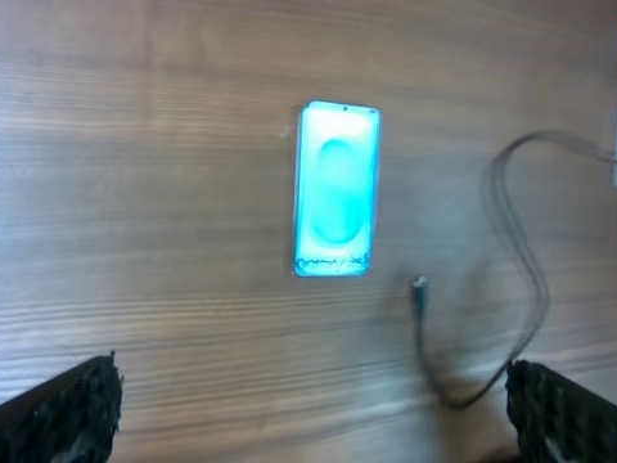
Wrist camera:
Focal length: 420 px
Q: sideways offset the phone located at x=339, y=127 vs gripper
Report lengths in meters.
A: right by 0.015 m
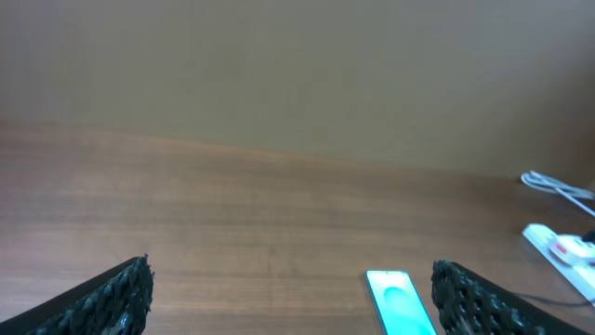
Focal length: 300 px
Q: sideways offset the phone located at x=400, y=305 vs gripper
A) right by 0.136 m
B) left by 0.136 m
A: A
